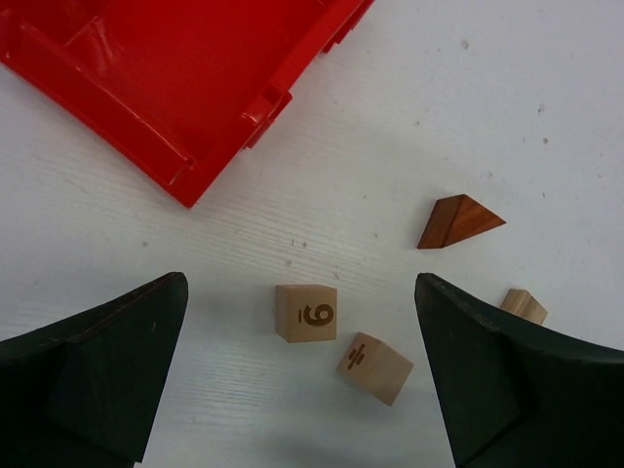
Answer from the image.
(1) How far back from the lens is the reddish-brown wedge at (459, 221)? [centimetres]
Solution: 25.5 centimetres
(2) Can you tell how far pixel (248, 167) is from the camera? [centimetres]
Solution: 23.6 centimetres
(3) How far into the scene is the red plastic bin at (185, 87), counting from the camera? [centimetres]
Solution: 22.4 centimetres
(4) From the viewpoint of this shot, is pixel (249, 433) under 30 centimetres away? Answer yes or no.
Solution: Yes
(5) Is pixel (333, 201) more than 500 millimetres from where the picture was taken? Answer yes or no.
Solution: No
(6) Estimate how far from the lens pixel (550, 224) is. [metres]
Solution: 0.322 metres
